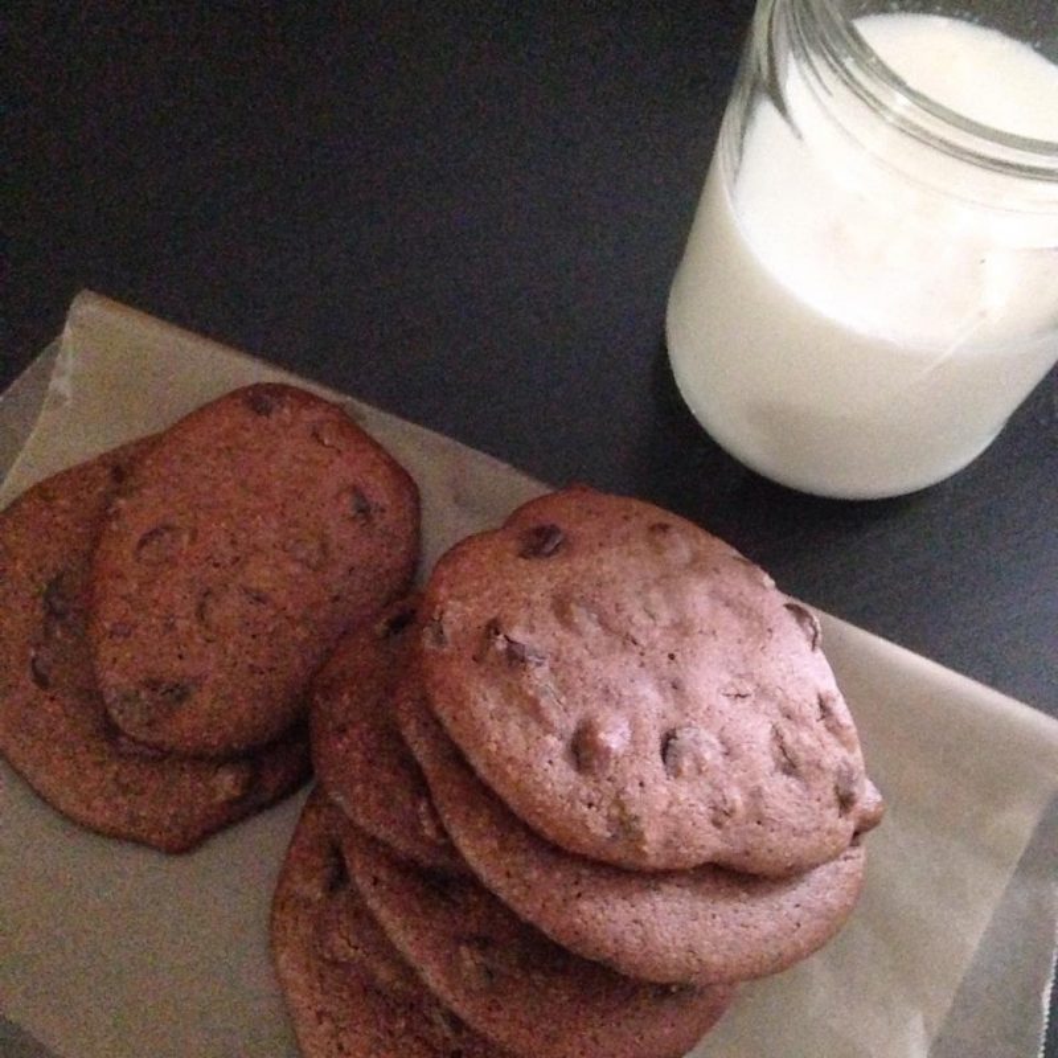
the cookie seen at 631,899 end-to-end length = 7.5 cm
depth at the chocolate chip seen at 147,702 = 33.3 cm
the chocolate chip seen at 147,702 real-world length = 1.5 cm
